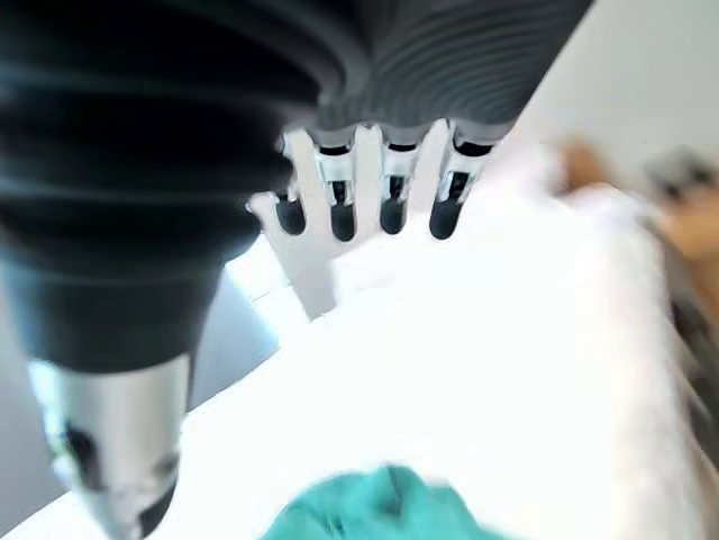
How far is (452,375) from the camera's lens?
0.46 meters

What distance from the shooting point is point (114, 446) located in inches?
2.54

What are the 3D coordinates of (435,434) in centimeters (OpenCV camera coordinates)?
(10.4, 16.5, 39.7)

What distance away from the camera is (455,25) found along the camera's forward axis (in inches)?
2.72

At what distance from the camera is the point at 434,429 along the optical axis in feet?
1.33

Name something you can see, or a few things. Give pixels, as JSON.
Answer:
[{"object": "green garment", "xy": [382, 513]}]

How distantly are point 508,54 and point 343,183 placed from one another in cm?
9.5

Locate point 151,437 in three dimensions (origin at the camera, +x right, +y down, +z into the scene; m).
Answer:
(-0.036, 0.028, 0.068)

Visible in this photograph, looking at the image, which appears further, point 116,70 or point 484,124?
point 484,124

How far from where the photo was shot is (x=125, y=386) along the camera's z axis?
0.06m

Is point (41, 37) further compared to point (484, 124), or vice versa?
point (484, 124)

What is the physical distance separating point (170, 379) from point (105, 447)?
1.6 cm

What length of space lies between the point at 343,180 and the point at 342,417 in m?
0.44

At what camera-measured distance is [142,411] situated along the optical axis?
65mm

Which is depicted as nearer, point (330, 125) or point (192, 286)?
point (192, 286)

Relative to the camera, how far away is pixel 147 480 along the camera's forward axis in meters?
0.07

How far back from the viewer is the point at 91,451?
0.208 ft

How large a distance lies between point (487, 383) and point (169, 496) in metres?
0.40
